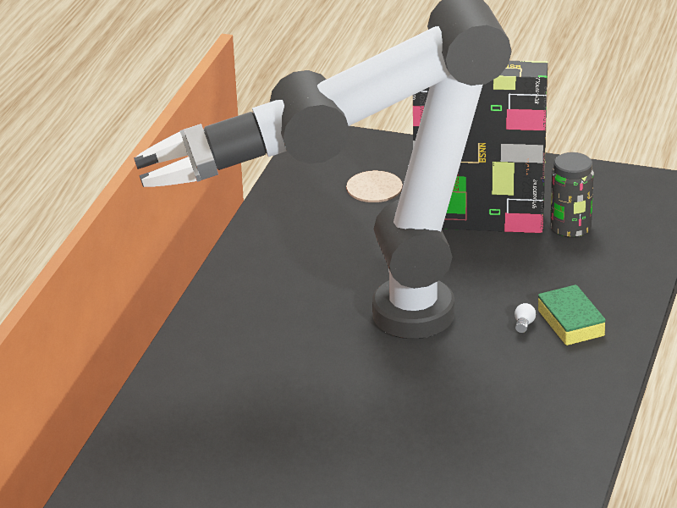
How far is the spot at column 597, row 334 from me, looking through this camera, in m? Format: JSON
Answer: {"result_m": 3.05}
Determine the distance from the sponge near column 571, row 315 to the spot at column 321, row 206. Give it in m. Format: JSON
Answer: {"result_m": 0.51}
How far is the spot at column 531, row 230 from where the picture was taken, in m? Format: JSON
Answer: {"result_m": 3.29}
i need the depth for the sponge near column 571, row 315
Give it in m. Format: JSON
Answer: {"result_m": 3.05}
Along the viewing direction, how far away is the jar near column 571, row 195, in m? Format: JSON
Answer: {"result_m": 3.23}
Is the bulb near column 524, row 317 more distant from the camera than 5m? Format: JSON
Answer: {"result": false}
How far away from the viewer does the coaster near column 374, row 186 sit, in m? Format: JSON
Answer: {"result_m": 3.41}
